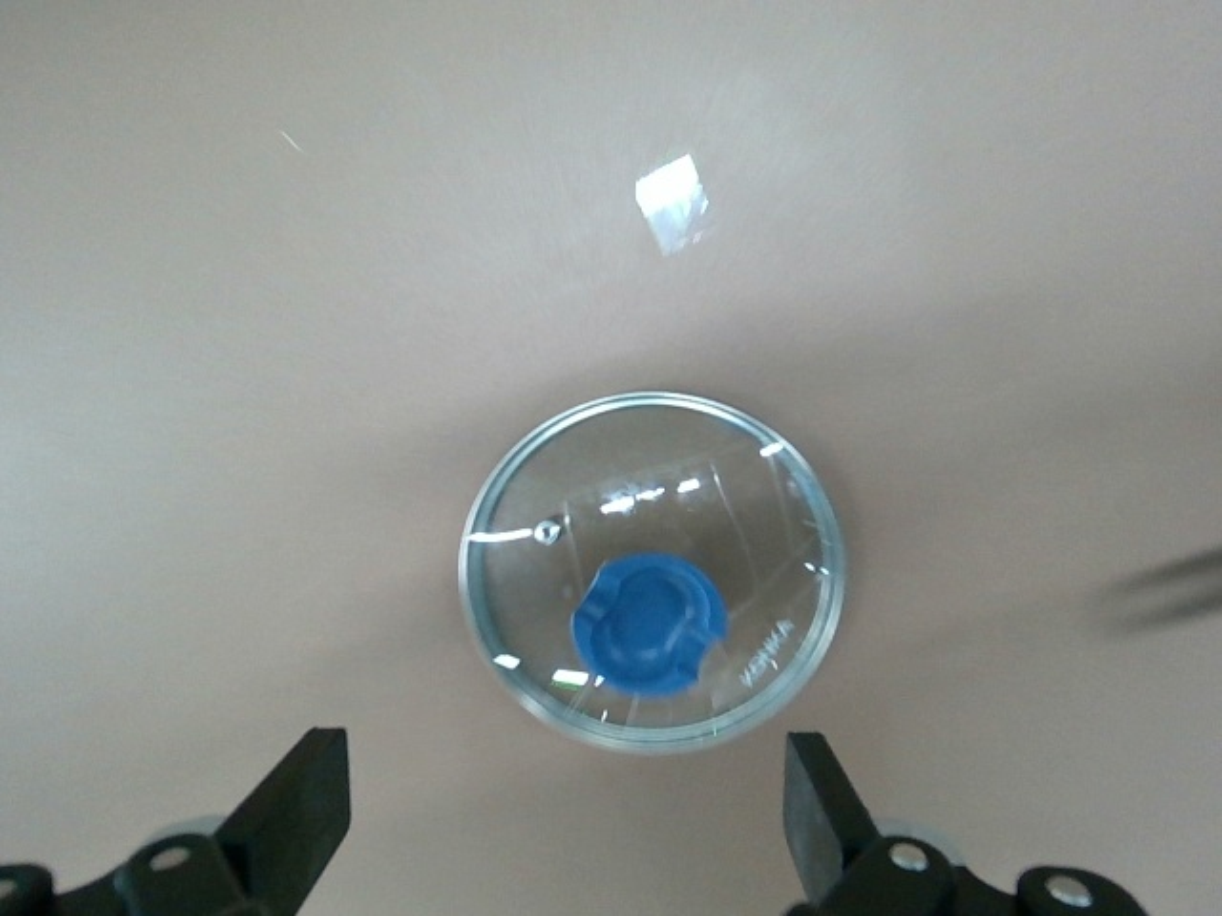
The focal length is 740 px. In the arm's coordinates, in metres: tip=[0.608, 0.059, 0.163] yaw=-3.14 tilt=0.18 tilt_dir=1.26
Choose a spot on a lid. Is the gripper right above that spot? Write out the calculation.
Lid: pixel (653, 569)
Going straight down, the gripper lands at: (615, 505)
Error right in the picture ≈ 0.018 m
Error up in the picture ≈ -0.016 m
Picture right, in the arm's axes = (cos(yaw), sin(yaw)) = (cos(-3.14), sin(-3.14)) = (-1.000, -0.002)
Picture up, in the arm's axes = (-sin(yaw), cos(yaw)) = (0.002, -1.000)
Move = error right · picture right + error up · picture up = 0.018 · (-1.000, -0.002) + (-0.016) · (0.002, -1.000) = (-0.018, 0.016) m
New position = tip + move = (0.608, 0.059) + (-0.018, 0.016) = (0.590, 0.075) m
Distance to move = √((-0.018)² + 0.016²) = 0.024 m
Lined up (within 0.02 m)? 0.024 ≥ 0.02, so no
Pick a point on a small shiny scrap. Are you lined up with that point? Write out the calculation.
Small shiny scrap: pixel (669, 203)
Going straight down, the gripper lands at: (615, 505)
Error right in the picture ≈ 0.024 m
Error up in the picture ≈ 0.129 m
Picture right, in the arm's axes = (cos(yaw), sin(yaw)) = (cos(-3.14), sin(-3.14)) = (-1.000, -0.002)
Picture up, in the arm's axes = (-sin(yaw), cos(yaw)) = (0.002, -1.000)
Move = error right · picture right + error up · picture up = 0.024 · (-1.000, -0.002) + 0.129 · (0.002, -1.000) = (-0.024, -0.129) m
New position = tip + move = (0.608, 0.059) + (-0.024, -0.129) = (0.584, -0.070) m
Distance to move = √((-0.024)² + (-0.129)²) = 0.131 m
Lined up (within 0.02 m)? 0.131 ≥ 0.02, so no
